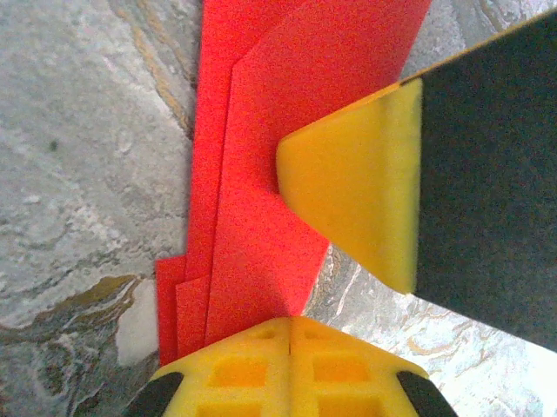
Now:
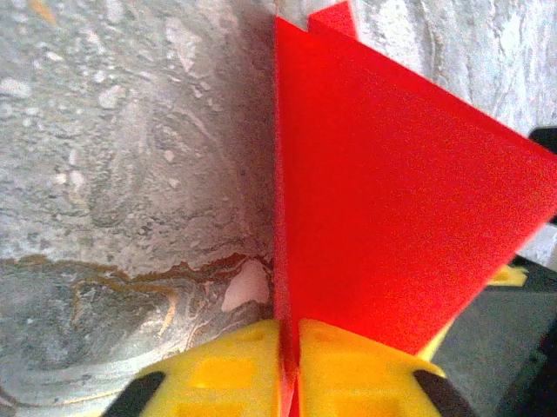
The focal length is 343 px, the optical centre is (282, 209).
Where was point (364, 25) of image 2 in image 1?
out of view
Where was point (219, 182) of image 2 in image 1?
[0, 174]
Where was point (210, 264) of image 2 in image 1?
[54, 309]
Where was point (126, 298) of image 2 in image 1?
out of view
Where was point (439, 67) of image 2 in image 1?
out of view
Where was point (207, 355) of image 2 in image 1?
on the gripper
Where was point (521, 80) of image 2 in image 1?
out of view
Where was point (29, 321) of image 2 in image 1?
out of view
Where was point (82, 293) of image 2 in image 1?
out of view
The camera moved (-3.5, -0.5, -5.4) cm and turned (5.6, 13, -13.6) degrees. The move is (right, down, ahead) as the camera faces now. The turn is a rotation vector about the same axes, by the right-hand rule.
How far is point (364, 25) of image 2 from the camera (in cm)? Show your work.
Same point in image 1: out of view, so can't triangulate
Estimated depth: about 12.6 cm
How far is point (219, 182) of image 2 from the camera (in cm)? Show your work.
Same point in image 1: (0, 174)
Lens distortion: small
With the camera's turn undone = (0, 174) rotated by (-5.6, -13, 13.6) degrees = (-138, 111)
Parallax in x = -138 - 219 = -357 px
Pixels from centre = -138 - 282 = -420 px
Depth = (focal length * move right - pixels from centre * move ahead) / parallax = (343 * (-3.5) - (-420) * (-5.4)) / (-357) = (-1200.5 - 2268) / (-357) = -3468.5 / (-357) = 9.7 cm
